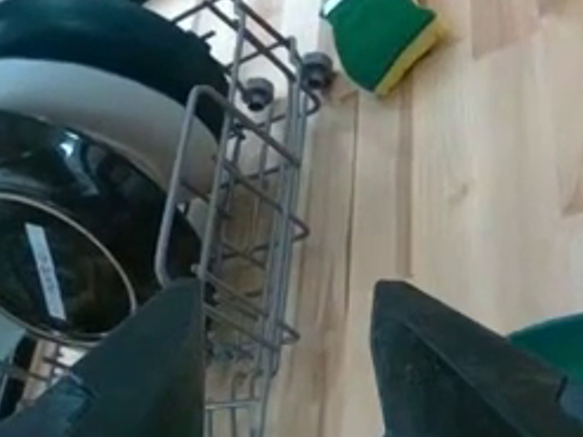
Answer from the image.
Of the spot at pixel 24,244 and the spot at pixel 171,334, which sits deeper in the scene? the spot at pixel 24,244
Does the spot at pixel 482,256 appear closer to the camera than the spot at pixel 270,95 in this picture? yep
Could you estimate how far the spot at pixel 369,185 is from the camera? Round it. around 49 cm
